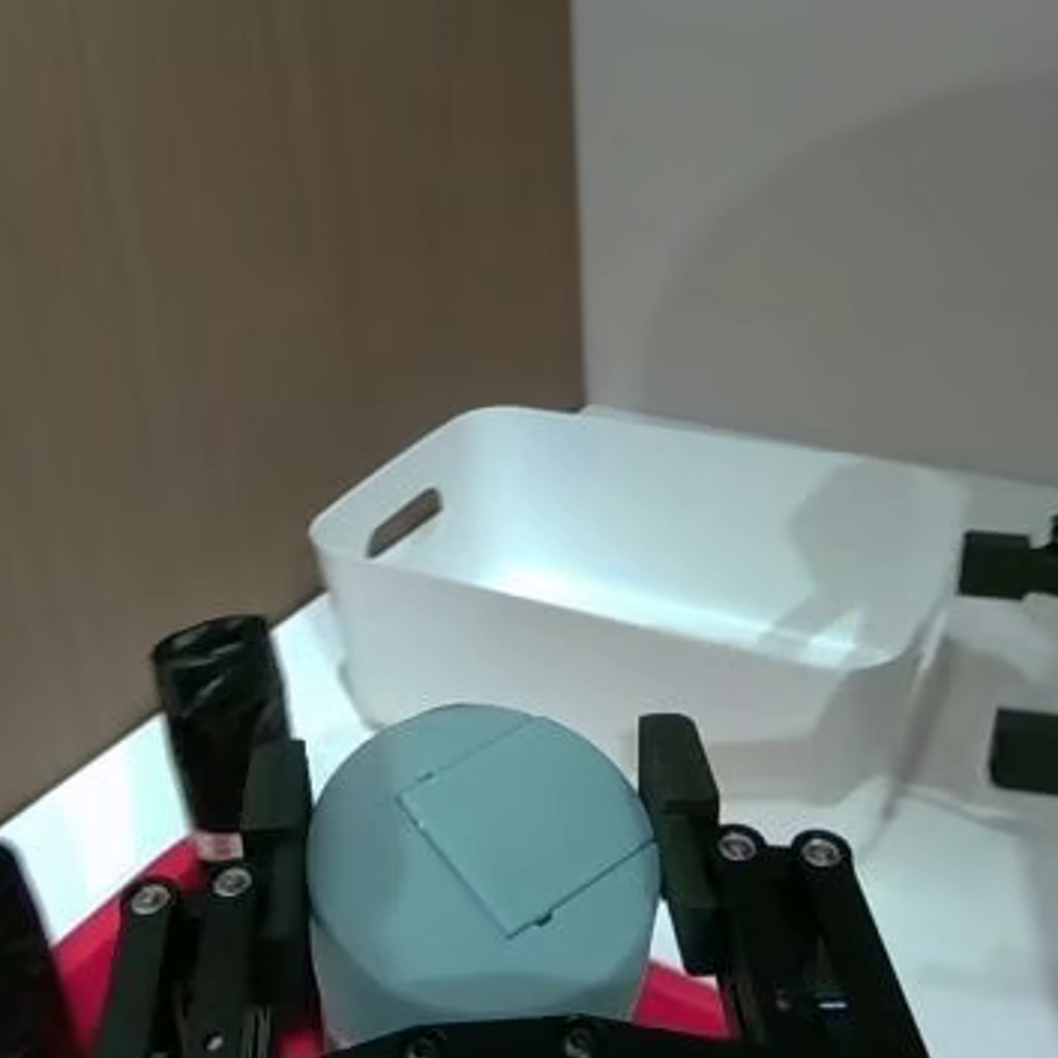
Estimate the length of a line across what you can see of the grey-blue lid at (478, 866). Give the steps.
True size ≈ 4.9 cm
Edge pixels: (309, 882), (655, 851)
Size in the image = √((655 - 309)² + (882 - 851)²) = 347 px
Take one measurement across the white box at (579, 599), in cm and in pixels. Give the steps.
True size ≈ 28.0 cm
Edge pixels: (315, 546), (923, 668)
Size in the image = √((923 - 315)² + (668 - 546)²) = 620 px
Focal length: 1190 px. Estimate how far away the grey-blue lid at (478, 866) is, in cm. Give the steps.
Depth = focal length · true size / size in the image = 1190 · 4.9 / 347 = 16.8 cm
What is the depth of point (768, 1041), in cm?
14.0
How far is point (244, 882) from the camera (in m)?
0.161
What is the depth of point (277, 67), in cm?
66.2
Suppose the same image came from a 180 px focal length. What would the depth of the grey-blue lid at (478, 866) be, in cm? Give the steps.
Depth = focal length · true size / size in the image = 180 · 4.9 / 347 = 2.5 cm
